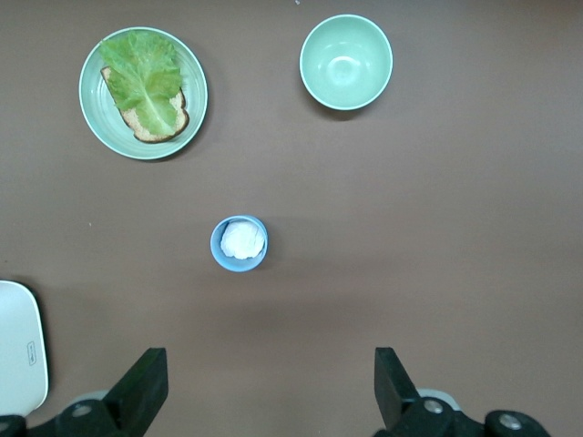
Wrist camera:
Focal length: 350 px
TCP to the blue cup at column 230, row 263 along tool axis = 37.6 cm
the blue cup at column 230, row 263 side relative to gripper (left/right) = left
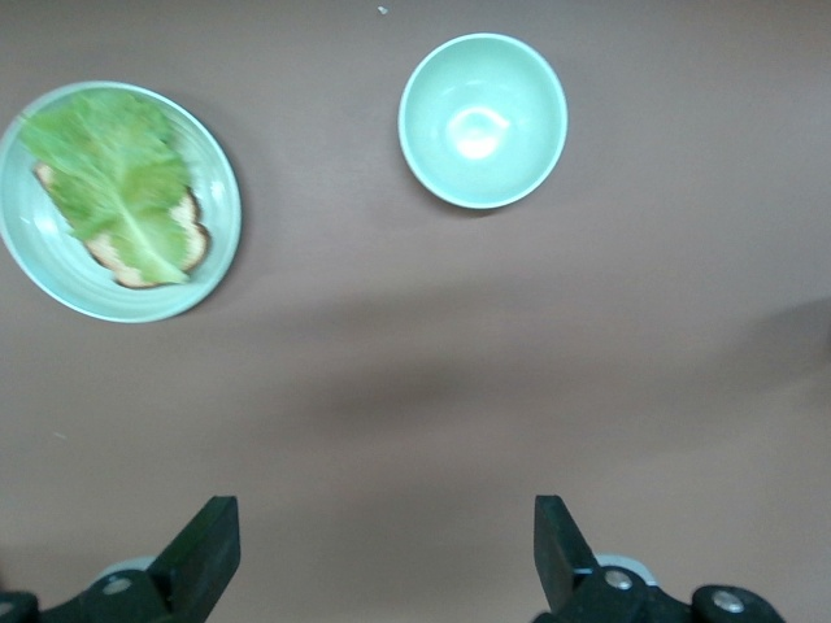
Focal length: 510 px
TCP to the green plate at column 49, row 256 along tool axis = 28.1 cm
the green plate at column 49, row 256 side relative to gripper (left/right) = left
